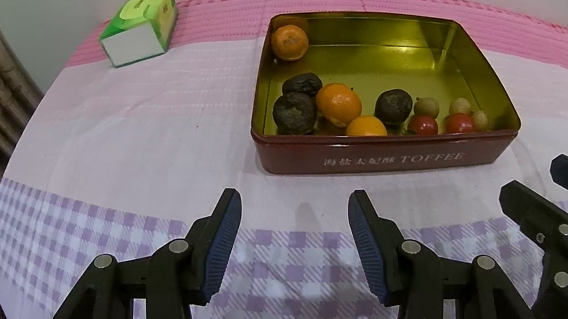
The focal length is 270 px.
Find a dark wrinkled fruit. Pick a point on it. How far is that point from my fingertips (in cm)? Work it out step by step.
Where the fingertips would meet: pixel (292, 195), depth ≈ 13.1 cm
Dark wrinkled fruit: pixel (293, 109), depth ≈ 23.1 cm
Forward = object depth - fingertip depth = 23.1 - 13.1 = 10.0 cm
Right of the fingertips ≈ 0.0 cm
Down from the fingertips ≈ -4.9 cm
Straight-line distance = √(forward² + right² + down²) = √(10.0² + 0.0² + (-4.9)²) = 11.1 cm
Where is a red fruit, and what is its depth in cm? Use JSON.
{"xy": [458, 123], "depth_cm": 20.9}
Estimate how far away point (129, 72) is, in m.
0.334
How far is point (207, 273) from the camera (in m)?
0.069
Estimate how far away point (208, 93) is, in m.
0.289
